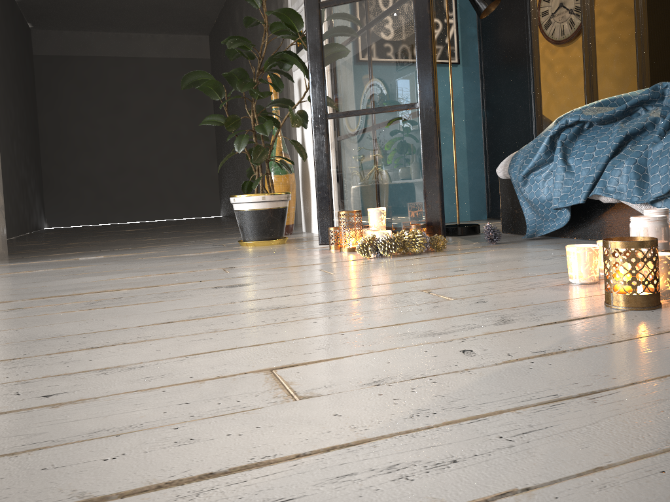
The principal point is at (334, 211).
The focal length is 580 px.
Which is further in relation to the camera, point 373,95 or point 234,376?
point 373,95

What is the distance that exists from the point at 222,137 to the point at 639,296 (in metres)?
8.28

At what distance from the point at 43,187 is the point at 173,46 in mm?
3001

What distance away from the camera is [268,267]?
224cm

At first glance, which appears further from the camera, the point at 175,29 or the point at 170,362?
the point at 175,29

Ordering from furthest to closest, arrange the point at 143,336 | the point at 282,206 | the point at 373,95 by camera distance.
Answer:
the point at 282,206
the point at 373,95
the point at 143,336

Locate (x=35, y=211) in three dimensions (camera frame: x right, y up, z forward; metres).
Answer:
(-4.05, 0.00, 7.82)

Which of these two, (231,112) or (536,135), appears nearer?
(536,135)

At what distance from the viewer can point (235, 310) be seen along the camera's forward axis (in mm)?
1417

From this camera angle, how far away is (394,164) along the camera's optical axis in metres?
2.78

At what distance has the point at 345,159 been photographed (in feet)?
9.45

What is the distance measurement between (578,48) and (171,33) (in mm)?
7123

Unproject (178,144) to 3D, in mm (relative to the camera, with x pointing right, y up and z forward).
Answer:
(-2554, 1088, 9436)

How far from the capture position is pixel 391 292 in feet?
5.05

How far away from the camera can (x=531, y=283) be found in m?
1.55

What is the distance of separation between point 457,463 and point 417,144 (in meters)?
2.25

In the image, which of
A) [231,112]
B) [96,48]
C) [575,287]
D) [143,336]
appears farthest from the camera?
[96,48]

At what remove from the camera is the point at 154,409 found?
0.77 metres

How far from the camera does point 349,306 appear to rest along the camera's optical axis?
1.39m

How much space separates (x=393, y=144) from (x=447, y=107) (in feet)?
5.45

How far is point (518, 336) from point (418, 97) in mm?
1841

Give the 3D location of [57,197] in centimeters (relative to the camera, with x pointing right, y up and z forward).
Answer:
(-423, 22, 884)

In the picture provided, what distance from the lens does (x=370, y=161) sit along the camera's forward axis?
2824 millimetres
